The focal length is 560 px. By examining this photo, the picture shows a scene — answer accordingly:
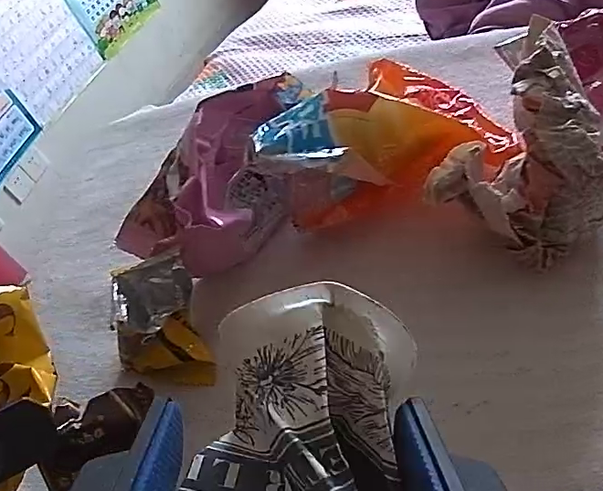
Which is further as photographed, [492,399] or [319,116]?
[319,116]

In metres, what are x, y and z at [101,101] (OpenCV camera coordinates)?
(-0.716, -0.525, 1.899)

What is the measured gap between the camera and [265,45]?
1.185m

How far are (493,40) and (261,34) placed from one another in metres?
1.000

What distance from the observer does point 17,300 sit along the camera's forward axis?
16.4 centimetres

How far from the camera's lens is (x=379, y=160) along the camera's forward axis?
22.3cm

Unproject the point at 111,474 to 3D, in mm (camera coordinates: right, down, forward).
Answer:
(-33, 39, 88)

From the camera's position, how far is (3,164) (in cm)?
156.6

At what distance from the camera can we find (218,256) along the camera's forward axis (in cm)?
25.2

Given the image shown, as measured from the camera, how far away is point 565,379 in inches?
6.88

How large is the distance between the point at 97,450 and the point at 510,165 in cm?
18.5

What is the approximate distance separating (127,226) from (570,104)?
19.9 centimetres

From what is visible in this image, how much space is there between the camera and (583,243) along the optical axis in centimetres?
20.6

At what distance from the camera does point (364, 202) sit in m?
0.239

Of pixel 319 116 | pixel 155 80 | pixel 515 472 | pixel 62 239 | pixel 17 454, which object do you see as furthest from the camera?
pixel 155 80

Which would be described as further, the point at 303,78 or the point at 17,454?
the point at 303,78

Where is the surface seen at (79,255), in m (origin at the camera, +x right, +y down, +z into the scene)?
(-0.138, 0.005, 0.332)

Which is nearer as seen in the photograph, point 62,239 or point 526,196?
point 526,196

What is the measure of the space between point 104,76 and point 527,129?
1.976 metres

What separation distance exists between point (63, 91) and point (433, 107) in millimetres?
1784

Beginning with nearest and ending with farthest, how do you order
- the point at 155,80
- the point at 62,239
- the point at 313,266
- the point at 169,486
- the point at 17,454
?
the point at 169,486 → the point at 17,454 → the point at 313,266 → the point at 62,239 → the point at 155,80

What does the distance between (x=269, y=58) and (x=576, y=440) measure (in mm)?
1084

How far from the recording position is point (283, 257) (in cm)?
26.4
